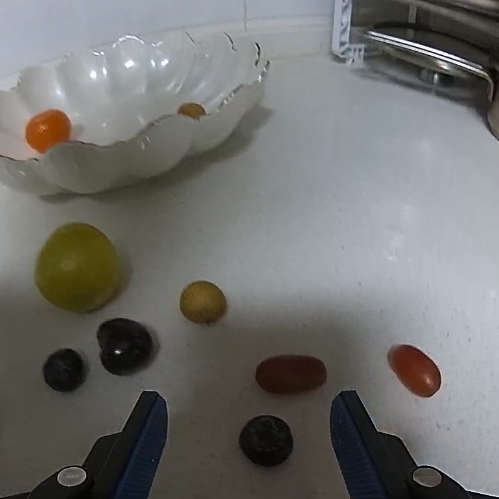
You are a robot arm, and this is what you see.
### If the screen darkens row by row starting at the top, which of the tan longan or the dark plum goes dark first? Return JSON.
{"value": "the tan longan"}

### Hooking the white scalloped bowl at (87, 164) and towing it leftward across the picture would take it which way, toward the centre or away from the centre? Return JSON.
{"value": "away from the centre"}

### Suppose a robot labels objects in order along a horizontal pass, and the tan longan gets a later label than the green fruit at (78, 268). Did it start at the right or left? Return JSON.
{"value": "left"}

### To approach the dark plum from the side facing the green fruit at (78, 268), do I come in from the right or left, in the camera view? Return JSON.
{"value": "left"}

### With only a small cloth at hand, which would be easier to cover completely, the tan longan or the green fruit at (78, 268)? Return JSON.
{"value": "the tan longan"}

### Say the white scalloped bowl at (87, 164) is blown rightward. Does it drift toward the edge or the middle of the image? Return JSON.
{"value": "the middle"}

